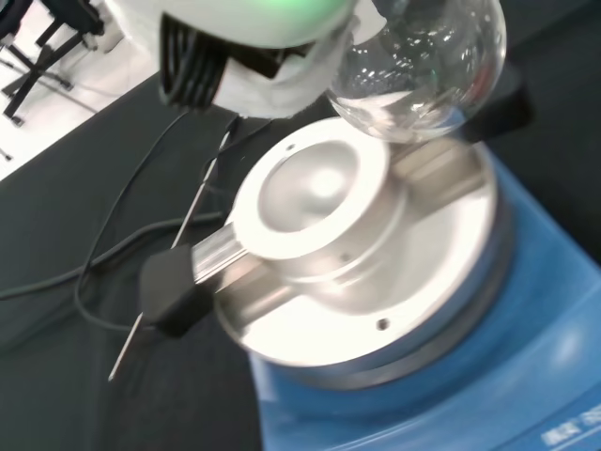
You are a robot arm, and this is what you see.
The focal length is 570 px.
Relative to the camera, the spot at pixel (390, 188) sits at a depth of 23 cm.
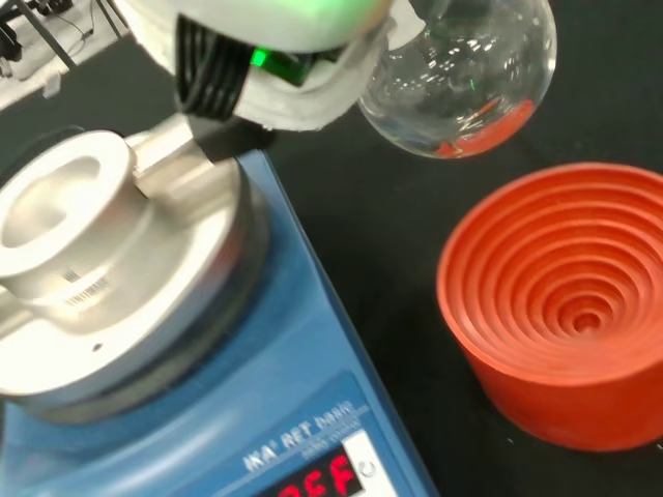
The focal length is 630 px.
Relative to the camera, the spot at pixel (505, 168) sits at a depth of 34 cm.
